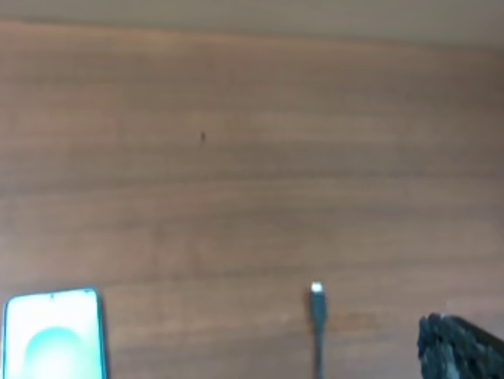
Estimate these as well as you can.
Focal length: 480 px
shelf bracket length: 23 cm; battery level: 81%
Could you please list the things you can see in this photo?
I can see a phone, a cable with a light-coloured tip, and part of something dark, all on a brown wood-grain surface.
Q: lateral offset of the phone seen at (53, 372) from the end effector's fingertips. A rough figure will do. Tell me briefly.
For the phone seen at (53, 372): 4 in to the left.
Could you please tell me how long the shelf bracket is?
The shelf bracket is 23 cm long.
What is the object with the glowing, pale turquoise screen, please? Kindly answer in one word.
Phone
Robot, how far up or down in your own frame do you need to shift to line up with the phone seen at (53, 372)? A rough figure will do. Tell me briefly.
8 in down relative to the gripper axis.
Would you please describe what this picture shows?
The picture is a slightly blurry view of a brown wood-grain surface with a lit device at the lower left, a dark cable end near the bottom, and part of a dark object at the lower right edge.
